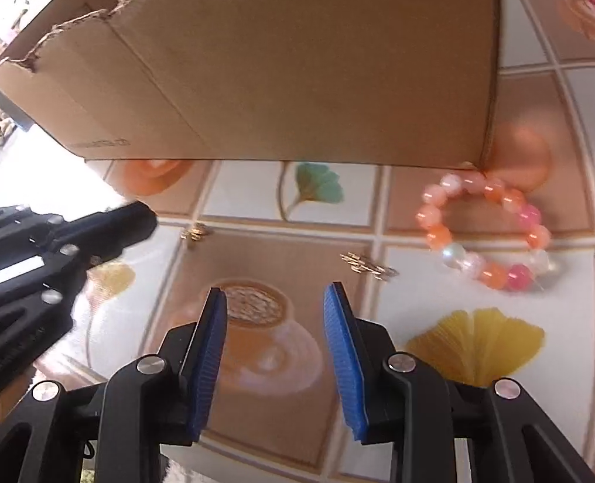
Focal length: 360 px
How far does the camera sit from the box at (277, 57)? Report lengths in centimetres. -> 11.4
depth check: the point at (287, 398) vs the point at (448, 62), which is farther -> point at (287, 398)
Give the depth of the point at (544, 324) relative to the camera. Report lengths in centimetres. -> 10.7
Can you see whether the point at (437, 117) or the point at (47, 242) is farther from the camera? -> point at (47, 242)
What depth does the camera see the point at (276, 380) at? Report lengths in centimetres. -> 13.7
